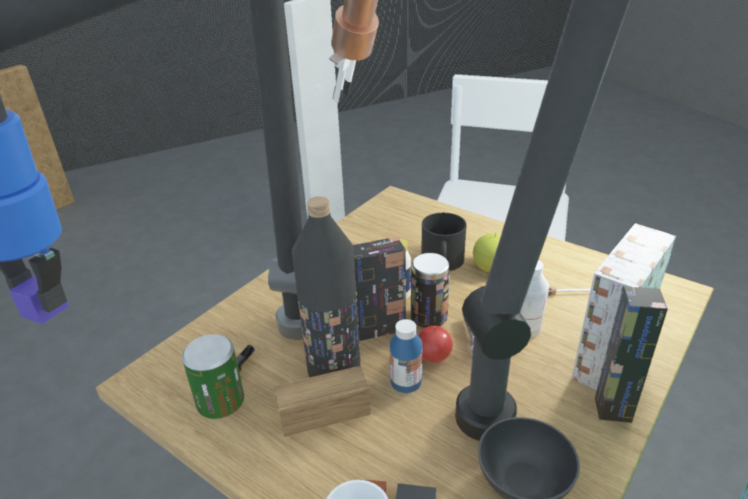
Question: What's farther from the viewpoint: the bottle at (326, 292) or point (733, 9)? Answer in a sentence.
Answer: Point (733, 9) is farther.

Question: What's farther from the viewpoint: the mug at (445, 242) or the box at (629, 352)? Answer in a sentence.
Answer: The mug is farther.

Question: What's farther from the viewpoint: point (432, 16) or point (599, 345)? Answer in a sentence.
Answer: Point (432, 16) is farther.

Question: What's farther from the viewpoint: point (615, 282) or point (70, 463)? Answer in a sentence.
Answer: Point (70, 463) is farther.

